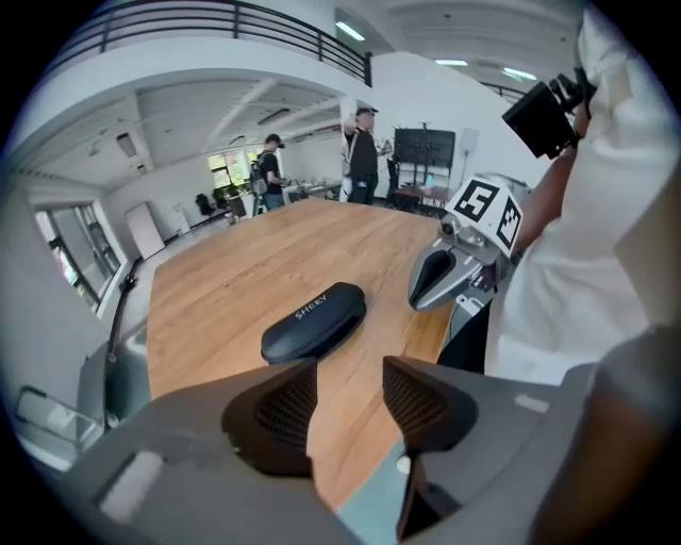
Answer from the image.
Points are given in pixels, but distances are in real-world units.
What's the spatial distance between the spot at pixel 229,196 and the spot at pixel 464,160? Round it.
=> 592 centimetres
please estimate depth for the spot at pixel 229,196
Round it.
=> 385 centimetres
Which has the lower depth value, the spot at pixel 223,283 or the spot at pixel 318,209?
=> The spot at pixel 223,283
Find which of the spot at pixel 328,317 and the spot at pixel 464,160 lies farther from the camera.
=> The spot at pixel 464,160
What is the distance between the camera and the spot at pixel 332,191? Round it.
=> 302 centimetres
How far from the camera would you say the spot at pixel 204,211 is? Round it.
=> 360 centimetres
